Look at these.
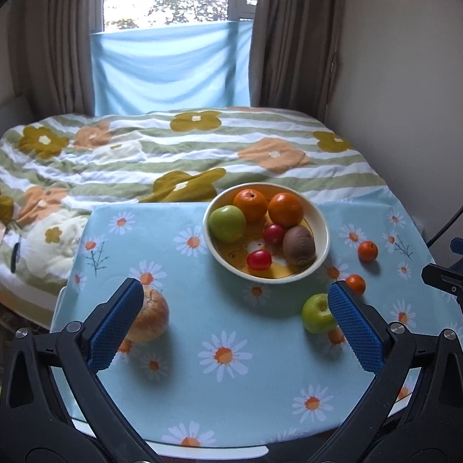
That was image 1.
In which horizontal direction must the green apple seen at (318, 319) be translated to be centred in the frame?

Left.

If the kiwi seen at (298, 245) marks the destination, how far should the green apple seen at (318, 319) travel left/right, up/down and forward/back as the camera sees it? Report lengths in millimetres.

9 mm left; 81 mm up; 74 mm forward.

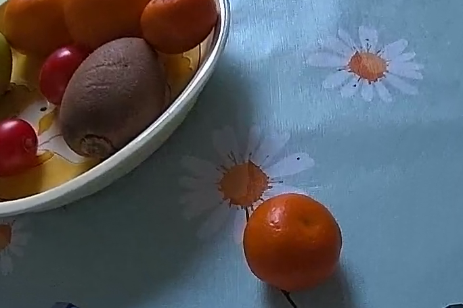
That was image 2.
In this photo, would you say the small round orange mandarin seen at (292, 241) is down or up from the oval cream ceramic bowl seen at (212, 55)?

Down.

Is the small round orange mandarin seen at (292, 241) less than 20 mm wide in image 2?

No.

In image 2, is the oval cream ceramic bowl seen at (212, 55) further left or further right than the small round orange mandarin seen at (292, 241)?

Left.

